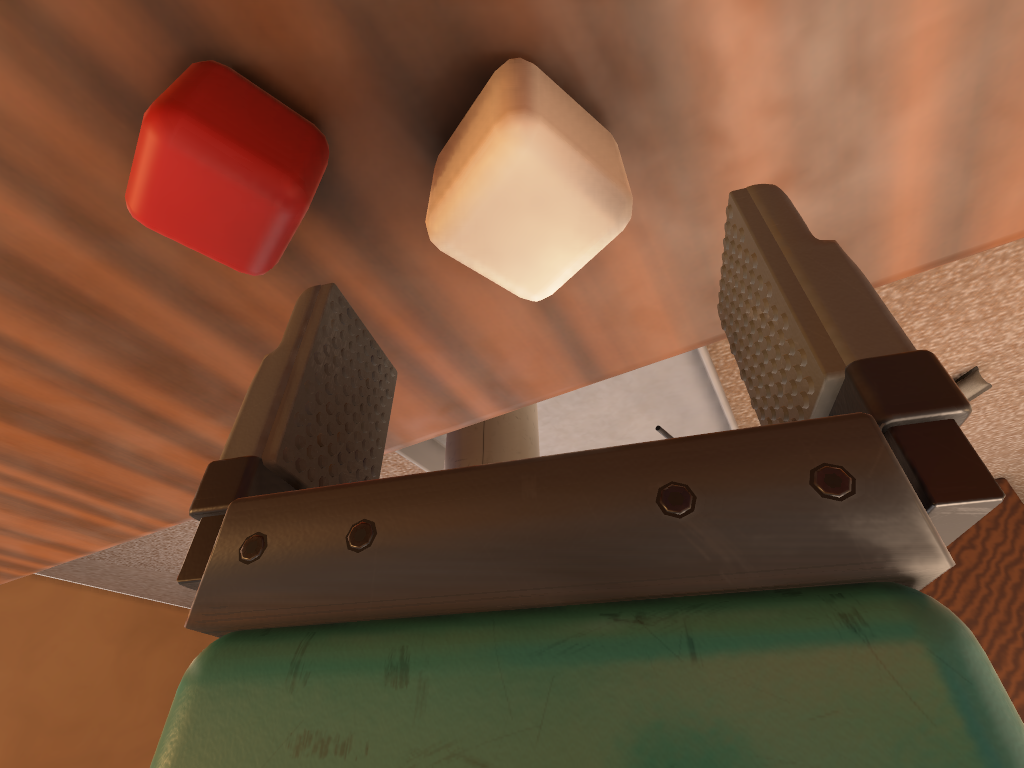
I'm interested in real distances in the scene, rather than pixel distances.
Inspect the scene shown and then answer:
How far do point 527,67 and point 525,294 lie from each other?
2.32 inches

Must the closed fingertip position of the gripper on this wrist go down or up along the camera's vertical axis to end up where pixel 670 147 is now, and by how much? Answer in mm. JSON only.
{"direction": "up", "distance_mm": 53}

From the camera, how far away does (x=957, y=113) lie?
14.9 cm

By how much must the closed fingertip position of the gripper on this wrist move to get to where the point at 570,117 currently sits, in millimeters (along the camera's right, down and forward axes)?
(10, -46, -2)

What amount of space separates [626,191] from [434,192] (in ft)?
0.170

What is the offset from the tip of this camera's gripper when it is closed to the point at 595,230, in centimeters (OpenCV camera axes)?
(1.6, -1.8, -0.1)

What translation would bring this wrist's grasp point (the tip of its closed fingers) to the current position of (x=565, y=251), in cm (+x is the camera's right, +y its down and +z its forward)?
(0.9, -1.3, 0.5)

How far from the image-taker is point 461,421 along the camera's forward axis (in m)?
0.280

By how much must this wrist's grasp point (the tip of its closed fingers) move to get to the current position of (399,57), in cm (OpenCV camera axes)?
(-3.7, -6.8, 0.7)

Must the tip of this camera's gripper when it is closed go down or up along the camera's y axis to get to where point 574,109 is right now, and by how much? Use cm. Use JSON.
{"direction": "up", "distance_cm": 5.2}

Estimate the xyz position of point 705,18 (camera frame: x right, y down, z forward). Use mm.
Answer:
(51, -97, 130)

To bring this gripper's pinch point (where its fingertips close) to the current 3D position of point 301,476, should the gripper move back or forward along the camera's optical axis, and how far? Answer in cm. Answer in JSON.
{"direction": "back", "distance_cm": 3.0}

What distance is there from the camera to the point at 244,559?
7.2cm

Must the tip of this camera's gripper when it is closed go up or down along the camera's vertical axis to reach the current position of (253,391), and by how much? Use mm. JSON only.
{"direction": "down", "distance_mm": 24}

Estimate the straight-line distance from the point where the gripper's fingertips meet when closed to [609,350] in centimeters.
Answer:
11.2

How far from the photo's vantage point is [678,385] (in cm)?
121.5

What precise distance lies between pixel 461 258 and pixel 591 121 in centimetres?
5.3

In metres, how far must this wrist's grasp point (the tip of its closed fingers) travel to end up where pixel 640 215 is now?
0.073

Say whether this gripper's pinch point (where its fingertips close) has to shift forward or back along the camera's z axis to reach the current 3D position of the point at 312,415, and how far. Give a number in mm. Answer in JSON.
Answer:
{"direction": "back", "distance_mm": 23}

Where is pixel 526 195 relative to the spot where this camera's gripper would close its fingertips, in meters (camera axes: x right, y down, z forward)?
(-0.002, -0.024, -0.009)
